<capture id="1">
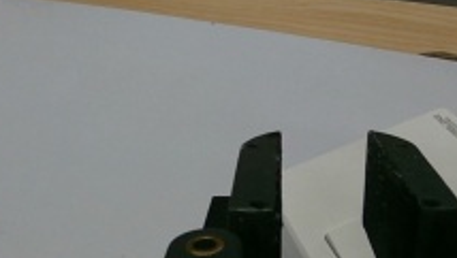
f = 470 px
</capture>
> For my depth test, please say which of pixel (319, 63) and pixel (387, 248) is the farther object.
Pixel (319, 63).
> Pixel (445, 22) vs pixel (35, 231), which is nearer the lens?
Pixel (35, 231).
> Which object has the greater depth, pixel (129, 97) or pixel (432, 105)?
Pixel (129, 97).
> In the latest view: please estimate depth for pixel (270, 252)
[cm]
8 cm.
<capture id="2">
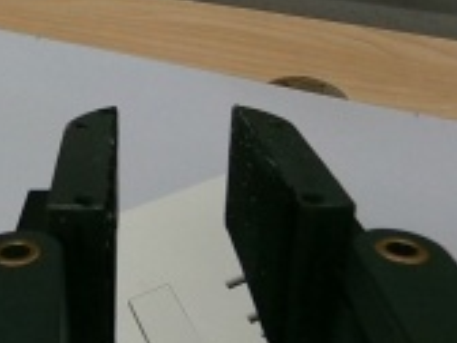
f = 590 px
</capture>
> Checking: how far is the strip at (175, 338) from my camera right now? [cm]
17 cm.
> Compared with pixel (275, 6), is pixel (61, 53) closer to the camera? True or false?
True.
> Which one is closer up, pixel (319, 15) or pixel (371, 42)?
Pixel (371, 42).
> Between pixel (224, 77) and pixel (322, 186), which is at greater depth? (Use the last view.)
Pixel (224, 77).
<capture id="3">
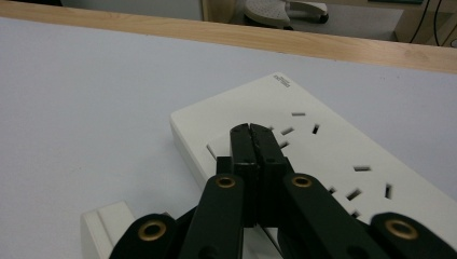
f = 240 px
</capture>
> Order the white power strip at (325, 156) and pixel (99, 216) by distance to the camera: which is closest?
Pixel (99, 216).
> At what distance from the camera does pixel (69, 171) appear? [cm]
14 cm.
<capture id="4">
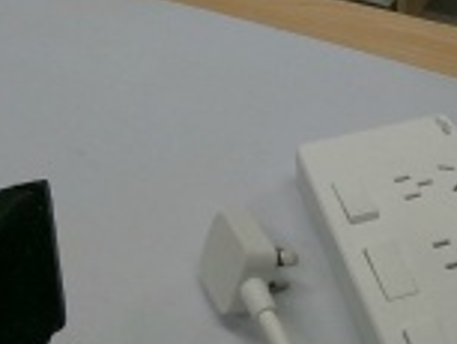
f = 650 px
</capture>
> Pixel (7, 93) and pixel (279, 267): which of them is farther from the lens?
Pixel (7, 93).
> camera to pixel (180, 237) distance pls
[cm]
33 cm.
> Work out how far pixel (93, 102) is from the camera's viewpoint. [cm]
43 cm.
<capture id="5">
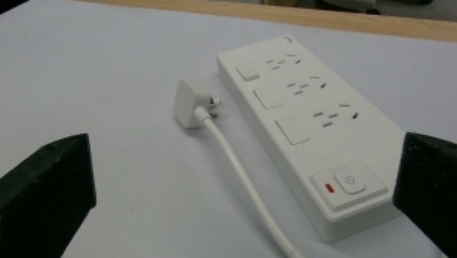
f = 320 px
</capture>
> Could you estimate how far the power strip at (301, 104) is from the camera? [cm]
26 cm.
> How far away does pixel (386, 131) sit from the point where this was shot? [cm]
23 cm.
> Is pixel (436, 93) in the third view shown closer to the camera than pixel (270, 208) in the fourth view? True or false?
True.
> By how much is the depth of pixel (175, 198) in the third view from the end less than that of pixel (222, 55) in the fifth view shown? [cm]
21 cm.
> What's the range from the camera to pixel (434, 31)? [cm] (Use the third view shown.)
113 cm.
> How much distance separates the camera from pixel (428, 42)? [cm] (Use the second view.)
36 cm.
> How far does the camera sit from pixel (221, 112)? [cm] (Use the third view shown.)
14 cm.
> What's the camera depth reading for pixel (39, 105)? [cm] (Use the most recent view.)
34 cm.
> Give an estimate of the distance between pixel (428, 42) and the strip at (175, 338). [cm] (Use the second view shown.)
26 cm.
